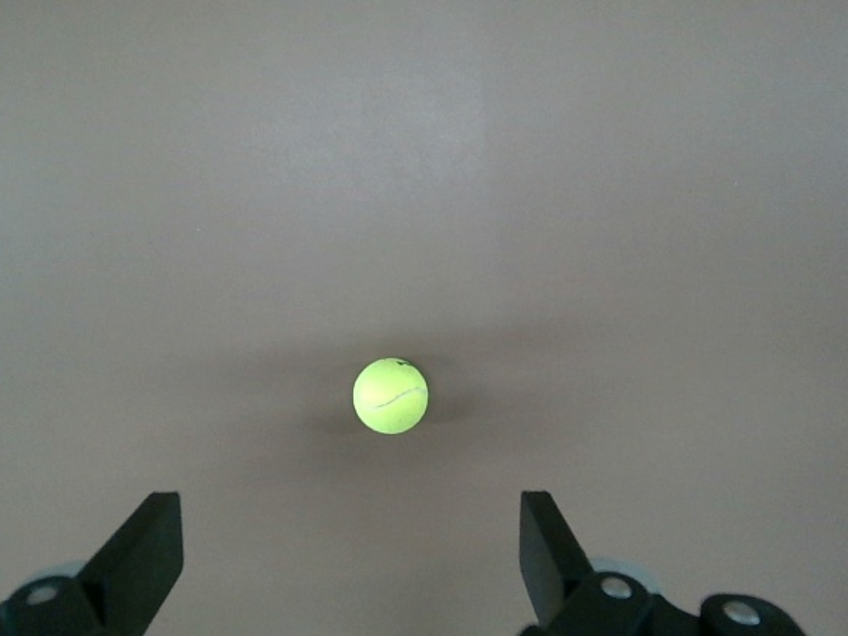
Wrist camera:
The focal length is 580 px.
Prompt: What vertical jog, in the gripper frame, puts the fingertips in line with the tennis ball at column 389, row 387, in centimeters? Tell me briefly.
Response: It's 6.2 centimetres down in the gripper's frame.

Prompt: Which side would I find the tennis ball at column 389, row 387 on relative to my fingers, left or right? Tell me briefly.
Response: For the tennis ball at column 389, row 387, it's right.

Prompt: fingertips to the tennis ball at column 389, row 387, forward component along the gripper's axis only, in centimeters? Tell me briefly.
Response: 35.9 centimetres along the approach axis.

